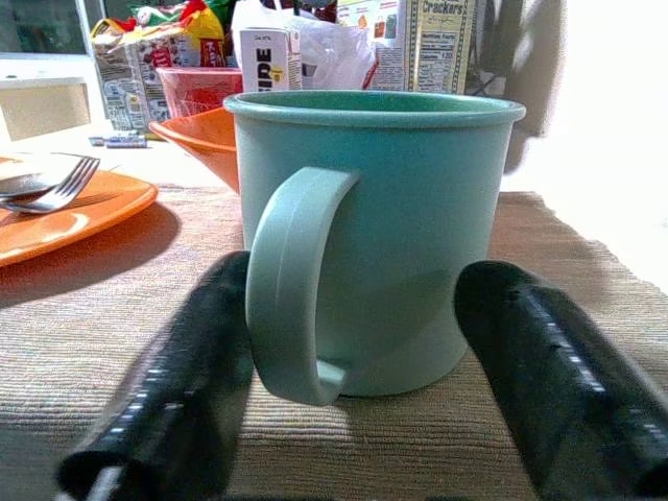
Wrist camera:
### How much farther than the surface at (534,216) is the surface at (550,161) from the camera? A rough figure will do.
Roughly 59 mm farther from the camera.

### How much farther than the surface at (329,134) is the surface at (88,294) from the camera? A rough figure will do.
Roughly 76 mm farther from the camera.

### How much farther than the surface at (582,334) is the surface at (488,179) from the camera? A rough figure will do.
Roughly 45 mm farther from the camera.

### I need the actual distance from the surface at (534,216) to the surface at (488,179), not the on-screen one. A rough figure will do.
It's about 166 mm.

